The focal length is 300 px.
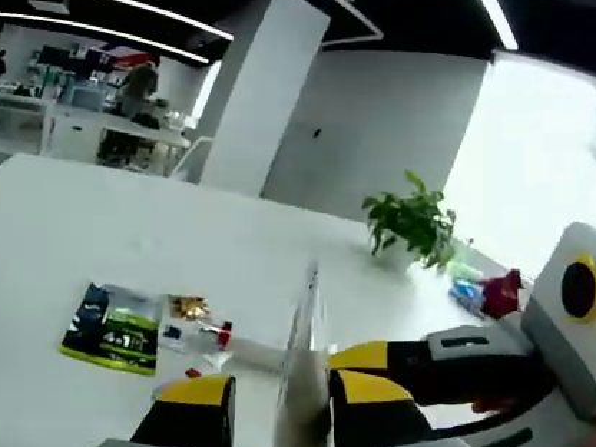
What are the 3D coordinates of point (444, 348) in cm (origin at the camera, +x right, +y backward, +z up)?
(7.2, -12.7, -6.0)

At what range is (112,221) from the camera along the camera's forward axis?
57.7 centimetres

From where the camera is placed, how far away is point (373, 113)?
305.0 cm

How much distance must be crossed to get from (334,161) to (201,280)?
3023 mm

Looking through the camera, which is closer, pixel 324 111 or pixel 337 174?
pixel 337 174

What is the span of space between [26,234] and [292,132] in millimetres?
3802

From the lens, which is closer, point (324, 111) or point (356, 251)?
point (356, 251)

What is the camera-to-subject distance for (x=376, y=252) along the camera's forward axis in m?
1.089

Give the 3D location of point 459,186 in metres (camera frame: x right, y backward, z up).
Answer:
(1.397, -2.356, 0.326)

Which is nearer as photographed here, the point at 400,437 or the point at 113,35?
the point at 400,437

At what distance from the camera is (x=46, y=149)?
51.85 inches

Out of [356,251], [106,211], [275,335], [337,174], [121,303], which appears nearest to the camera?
[121,303]

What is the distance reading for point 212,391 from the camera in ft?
0.295

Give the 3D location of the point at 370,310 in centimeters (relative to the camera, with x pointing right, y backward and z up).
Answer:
(17.0, -67.4, -20.0)

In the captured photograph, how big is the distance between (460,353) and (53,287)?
46.4 centimetres

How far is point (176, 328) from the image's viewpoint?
1.209 feet

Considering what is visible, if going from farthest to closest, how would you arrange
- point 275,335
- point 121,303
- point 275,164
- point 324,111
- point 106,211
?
point 275,164
point 324,111
point 106,211
point 275,335
point 121,303

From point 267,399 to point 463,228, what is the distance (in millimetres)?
2446

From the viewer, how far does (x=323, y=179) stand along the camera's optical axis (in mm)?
3457

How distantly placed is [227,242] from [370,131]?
106.88 inches

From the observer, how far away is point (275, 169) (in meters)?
4.097

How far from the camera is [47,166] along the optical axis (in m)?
0.699

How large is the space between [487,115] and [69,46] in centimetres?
658.2
